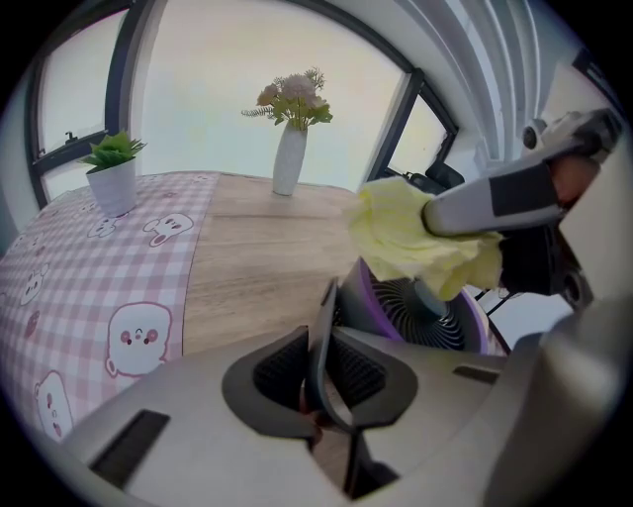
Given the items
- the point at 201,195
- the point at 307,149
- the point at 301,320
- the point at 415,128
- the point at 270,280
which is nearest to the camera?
the point at 301,320

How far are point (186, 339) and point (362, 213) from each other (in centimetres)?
18.3

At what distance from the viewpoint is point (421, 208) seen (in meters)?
0.087

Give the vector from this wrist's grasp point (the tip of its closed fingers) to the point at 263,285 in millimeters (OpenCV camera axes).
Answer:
(-70, -15, 59)

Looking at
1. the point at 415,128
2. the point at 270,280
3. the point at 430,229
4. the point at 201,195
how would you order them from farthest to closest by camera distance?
the point at 415,128 → the point at 201,195 → the point at 270,280 → the point at 430,229

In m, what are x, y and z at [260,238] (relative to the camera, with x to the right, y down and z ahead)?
(-0.089, -0.024, 0.231)

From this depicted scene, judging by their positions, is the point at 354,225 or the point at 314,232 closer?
the point at 354,225

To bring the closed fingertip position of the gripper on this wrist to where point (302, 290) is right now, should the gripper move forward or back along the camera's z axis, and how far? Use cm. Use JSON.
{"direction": "forward", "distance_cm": 7.1}

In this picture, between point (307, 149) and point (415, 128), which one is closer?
point (307, 149)

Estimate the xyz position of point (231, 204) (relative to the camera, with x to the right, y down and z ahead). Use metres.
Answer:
(-0.179, -0.104, 0.286)

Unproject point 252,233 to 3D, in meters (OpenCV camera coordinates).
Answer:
(-0.104, -0.033, 0.236)

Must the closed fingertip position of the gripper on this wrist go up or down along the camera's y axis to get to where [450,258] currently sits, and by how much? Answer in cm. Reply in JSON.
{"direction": "up", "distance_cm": 5.0}

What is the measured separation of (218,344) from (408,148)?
5.507 ft

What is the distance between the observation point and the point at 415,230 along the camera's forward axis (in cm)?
9.1

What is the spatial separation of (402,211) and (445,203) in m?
0.029

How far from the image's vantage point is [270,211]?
1.007 feet

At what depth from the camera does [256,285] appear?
6.51 inches

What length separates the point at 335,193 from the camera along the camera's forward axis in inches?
22.66

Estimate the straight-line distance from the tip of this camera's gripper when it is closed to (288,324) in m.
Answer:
0.052

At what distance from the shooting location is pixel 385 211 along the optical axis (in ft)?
0.314

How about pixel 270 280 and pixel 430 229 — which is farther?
pixel 270 280

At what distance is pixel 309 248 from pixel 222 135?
0.862 m

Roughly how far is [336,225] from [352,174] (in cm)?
95.6

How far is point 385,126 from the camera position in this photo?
2.887ft

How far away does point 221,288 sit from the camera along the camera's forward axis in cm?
14.7

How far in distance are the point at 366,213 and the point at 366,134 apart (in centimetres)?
120.2

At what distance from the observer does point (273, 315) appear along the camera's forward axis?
145 millimetres
